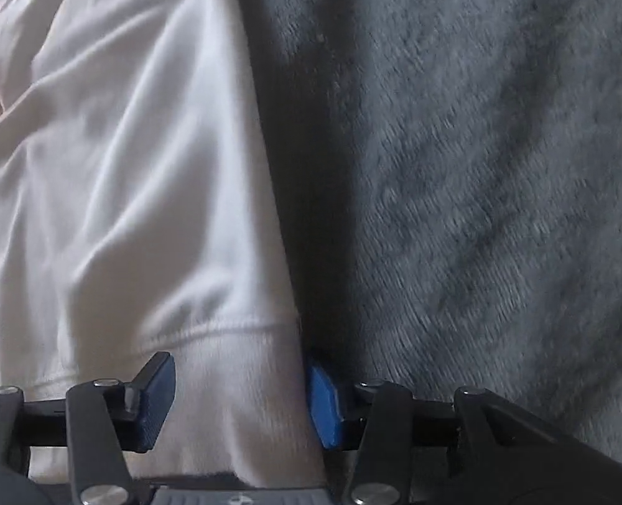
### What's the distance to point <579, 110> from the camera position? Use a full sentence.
Seen from the camera, point <579, 110> lies at a depth of 11.3 cm.

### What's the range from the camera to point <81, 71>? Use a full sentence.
The camera sees point <81, 71> at a depth of 21.9 cm.

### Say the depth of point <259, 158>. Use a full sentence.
Seen from the camera, point <259, 158> lies at a depth of 15.6 cm.

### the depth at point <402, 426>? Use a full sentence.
Point <402, 426> is at a depth of 8.1 cm.

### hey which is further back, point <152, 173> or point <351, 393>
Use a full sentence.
In terms of distance to the camera, between point <152, 173> and point <351, 393> the larger belongs to point <152, 173>.

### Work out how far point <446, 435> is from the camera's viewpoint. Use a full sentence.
The camera is separated from point <446, 435> by 8.7 cm.

